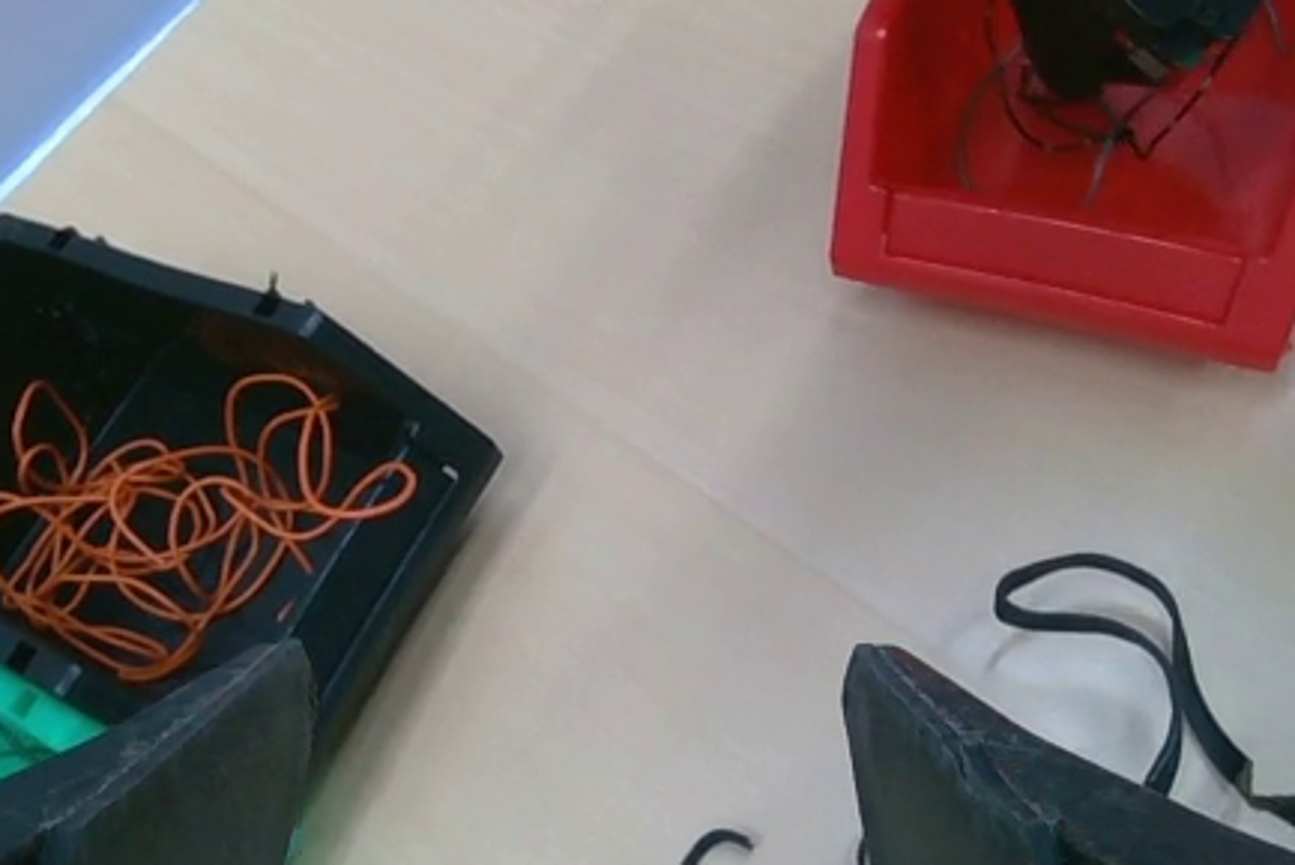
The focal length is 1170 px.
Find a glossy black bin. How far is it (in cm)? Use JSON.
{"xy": [145, 342], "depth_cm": 39.5}
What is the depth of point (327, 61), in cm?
47.7
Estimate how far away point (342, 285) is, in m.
0.425
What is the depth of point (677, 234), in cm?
38.9
